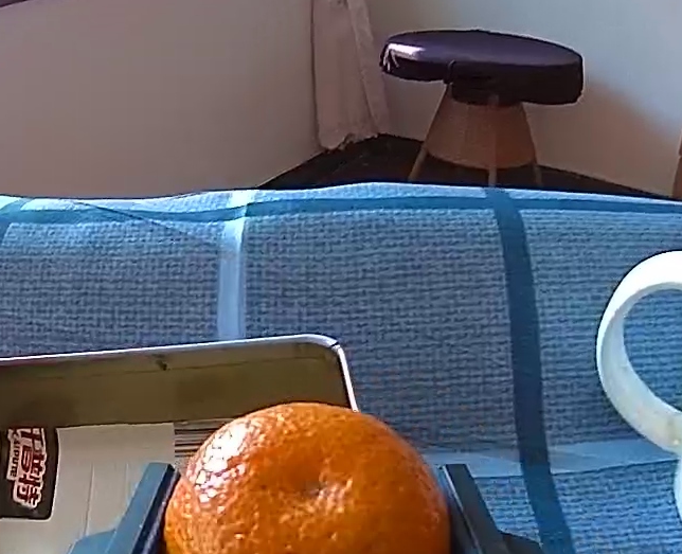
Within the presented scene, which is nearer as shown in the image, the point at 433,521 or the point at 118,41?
the point at 433,521

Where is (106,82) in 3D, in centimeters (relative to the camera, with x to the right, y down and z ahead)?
(-57.8, -49.3, 150.0)

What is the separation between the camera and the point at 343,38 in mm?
2151

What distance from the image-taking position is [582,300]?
22.8 cm

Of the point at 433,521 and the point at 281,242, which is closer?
the point at 433,521

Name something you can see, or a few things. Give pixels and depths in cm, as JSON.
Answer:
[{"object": "large orange", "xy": [306, 542], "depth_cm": 8.4}, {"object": "tray", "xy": [82, 359], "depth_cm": 19.0}]

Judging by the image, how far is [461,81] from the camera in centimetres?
173.1

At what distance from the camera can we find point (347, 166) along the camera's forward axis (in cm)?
231.3

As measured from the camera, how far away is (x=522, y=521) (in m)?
0.190

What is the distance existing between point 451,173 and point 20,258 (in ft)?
5.857

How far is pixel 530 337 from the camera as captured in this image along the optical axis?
225 millimetres

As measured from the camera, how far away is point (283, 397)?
21.3 cm

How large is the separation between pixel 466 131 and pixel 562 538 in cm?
176.3

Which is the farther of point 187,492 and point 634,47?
point 634,47

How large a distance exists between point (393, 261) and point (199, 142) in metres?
1.719

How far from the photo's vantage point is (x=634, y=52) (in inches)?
77.78

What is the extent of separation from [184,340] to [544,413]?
131 mm

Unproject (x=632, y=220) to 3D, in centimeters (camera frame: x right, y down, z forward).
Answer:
(11.8, -2.4, 24.5)
